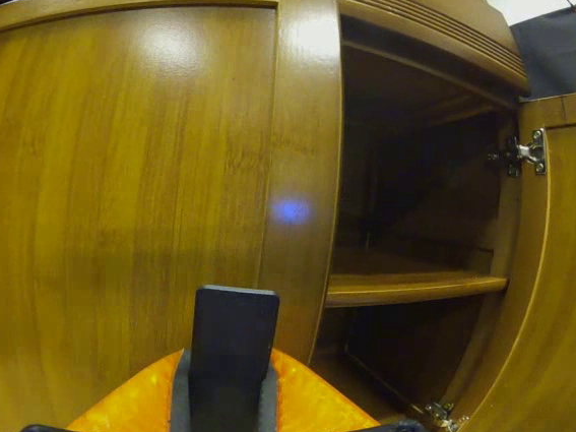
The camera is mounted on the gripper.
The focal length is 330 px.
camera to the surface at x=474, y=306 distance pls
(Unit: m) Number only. 0.342
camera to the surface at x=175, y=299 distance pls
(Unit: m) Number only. 0.161
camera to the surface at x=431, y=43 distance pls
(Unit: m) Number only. 0.244
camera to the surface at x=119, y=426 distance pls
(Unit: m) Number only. 0.070
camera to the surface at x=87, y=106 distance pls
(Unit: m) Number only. 0.145
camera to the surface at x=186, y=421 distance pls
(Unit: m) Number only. 0.080
